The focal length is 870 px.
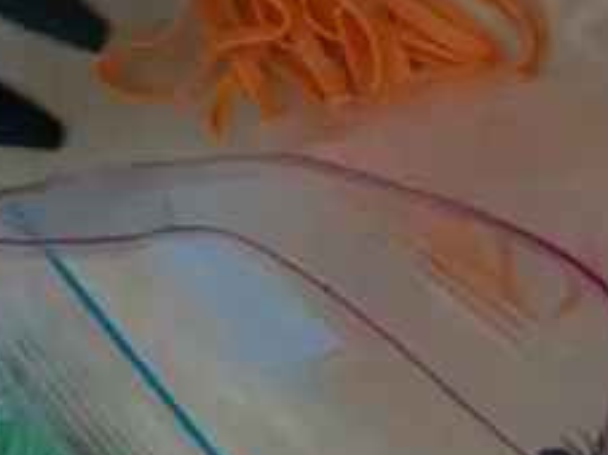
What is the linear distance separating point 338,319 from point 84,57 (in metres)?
0.12

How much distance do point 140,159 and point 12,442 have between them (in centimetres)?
12.6

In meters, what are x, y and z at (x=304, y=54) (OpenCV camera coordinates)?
(0.002, -0.051, 0.272)

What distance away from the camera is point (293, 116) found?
0.29 meters

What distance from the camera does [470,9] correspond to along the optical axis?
0.859 ft

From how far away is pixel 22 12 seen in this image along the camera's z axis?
242mm

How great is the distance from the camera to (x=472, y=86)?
265mm

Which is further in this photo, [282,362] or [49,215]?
[49,215]

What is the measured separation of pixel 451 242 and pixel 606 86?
6.8cm

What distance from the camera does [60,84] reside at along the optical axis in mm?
324

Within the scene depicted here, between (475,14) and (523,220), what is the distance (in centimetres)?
6.3

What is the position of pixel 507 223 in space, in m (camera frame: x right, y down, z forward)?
(0.063, -0.002, 0.268)

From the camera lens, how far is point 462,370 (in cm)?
28.4

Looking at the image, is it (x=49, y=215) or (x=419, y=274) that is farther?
(x=49, y=215)

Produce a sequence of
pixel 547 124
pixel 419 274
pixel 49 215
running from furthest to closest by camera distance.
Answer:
pixel 49 215, pixel 419 274, pixel 547 124

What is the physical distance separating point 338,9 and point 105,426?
0.600ft

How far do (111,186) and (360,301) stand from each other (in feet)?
0.31

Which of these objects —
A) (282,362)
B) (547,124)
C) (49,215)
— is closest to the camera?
(547,124)

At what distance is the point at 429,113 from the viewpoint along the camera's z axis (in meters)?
0.27

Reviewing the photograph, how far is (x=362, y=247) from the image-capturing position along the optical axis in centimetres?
28.9

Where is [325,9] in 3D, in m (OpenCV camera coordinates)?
(0.008, -0.064, 0.273)

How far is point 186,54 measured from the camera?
0.30 m

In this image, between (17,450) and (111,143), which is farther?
(17,450)
